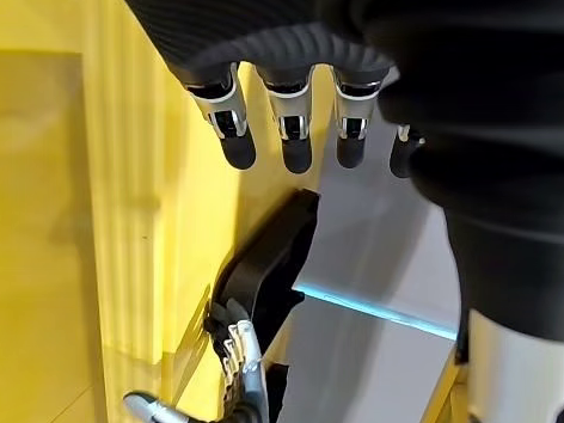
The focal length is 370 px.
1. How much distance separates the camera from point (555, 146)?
4.4 cm
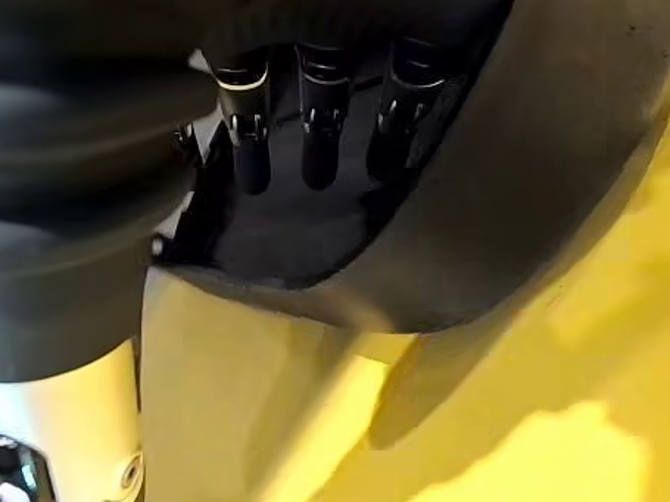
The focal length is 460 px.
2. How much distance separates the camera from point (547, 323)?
13.6 cm
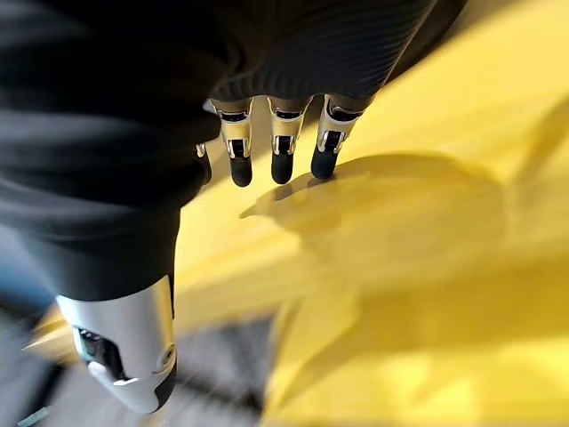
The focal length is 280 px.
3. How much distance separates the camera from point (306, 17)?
6.2 cm
